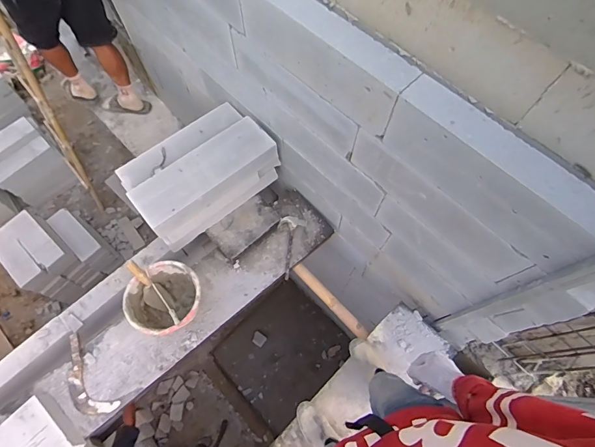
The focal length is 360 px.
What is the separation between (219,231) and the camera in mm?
1610

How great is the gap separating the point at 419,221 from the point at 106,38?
1488mm

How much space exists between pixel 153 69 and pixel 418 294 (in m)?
1.999

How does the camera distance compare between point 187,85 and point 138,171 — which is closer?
point 138,171

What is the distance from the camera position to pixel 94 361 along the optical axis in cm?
141.9

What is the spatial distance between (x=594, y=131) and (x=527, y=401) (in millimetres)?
548

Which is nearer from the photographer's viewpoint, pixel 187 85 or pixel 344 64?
pixel 344 64

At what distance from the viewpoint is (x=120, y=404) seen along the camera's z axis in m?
1.366

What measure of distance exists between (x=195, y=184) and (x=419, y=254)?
0.875 m

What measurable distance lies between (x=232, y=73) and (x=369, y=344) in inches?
47.15

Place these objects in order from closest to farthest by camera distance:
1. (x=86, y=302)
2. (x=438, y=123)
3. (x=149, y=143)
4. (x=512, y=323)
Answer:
1. (x=438, y=123)
2. (x=512, y=323)
3. (x=86, y=302)
4. (x=149, y=143)

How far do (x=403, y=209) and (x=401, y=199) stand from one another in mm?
46

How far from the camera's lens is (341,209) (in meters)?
1.529

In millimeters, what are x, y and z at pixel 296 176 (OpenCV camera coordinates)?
(-4, -211, 1645)

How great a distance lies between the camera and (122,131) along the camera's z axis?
1.845m

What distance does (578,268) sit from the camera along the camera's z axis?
2.435 feet

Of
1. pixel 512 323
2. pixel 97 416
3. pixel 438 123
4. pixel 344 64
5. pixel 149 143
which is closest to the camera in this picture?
pixel 438 123

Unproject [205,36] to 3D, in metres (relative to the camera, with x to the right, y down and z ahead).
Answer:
(-0.361, -0.730, 1.417)

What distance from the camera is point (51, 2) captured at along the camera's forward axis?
4.223 ft

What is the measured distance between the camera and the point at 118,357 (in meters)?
1.440

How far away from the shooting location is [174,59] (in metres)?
1.816

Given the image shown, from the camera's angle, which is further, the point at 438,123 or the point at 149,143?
the point at 149,143

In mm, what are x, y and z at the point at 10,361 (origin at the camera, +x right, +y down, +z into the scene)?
(-1202, 580, 1517)
